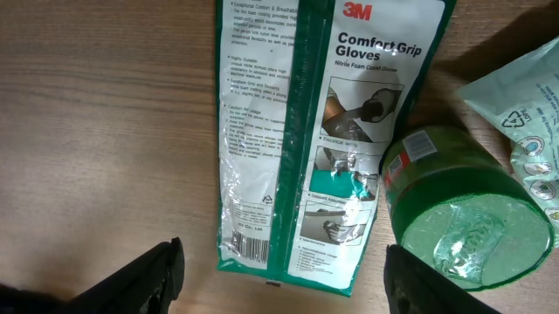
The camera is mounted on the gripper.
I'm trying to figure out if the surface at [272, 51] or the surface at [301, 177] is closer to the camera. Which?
surface at [272, 51]
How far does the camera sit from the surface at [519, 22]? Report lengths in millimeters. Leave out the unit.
158
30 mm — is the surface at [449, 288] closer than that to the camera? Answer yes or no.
No
